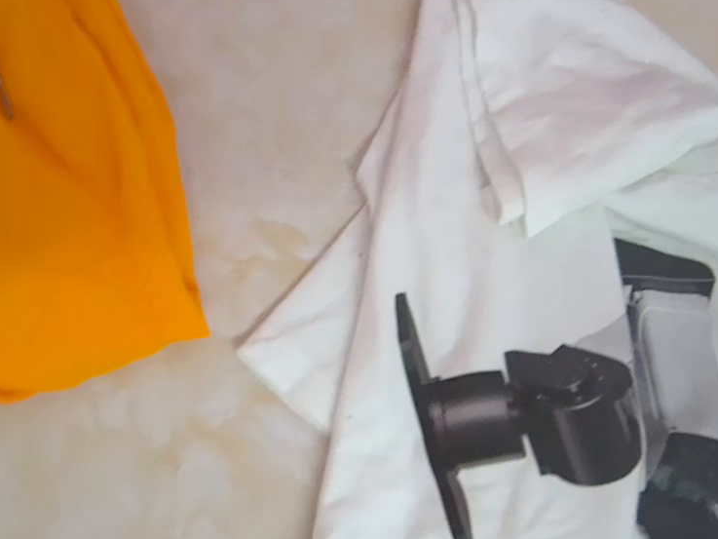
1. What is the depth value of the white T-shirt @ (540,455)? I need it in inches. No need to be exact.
Depth: 12 in.
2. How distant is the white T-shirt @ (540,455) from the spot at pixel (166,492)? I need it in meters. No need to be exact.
Straight line: 0.17 m.
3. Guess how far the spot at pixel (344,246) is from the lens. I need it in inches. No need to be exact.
About 13 in from the camera.
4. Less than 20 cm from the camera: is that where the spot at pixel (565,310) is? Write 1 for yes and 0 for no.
0
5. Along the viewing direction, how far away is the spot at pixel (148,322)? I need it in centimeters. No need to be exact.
Estimated at 28 cm.
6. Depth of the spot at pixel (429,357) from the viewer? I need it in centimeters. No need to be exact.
Close to 32 cm.
